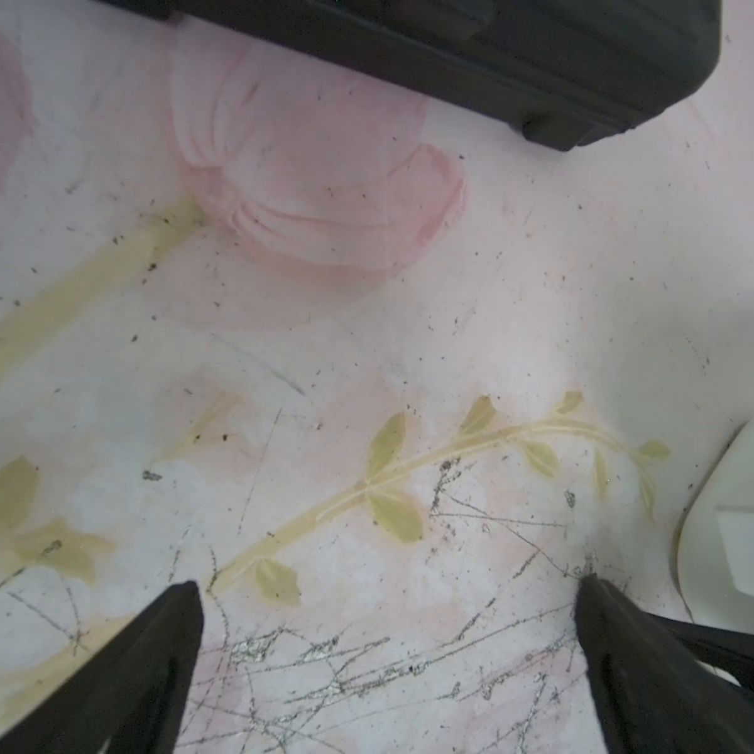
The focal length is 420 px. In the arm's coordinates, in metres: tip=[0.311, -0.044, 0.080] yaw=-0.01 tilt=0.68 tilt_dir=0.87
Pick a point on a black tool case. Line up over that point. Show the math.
Black tool case: pixel (480, 51)
Where the gripper would land: (308, 525)
Offset right in the image ≈ 0.041 m
Offset up in the image ≈ 0.144 m
Image right, in the arm's axes = (cos(yaw), sin(yaw)) = (cos(-0.01), sin(-0.01)) = (1.000, -0.010)
Image up, in the arm's axes = (-sin(yaw), cos(yaw)) = (0.010, 1.000)
Move = offset right * image right + offset up * image up = 0.041 * (1.000, -0.010) + 0.144 * (0.010, 1.000) = (0.042, 0.144) m
Goal = tip + move = (0.311, -0.044) + (0.042, 0.144) = (0.353, 0.100) m
Distance to move = sqrt(0.042^2 + 0.144^2) = 0.150 m
Lined up to begin with (within 0.02 m)? 0.150 >= 0.02, so no
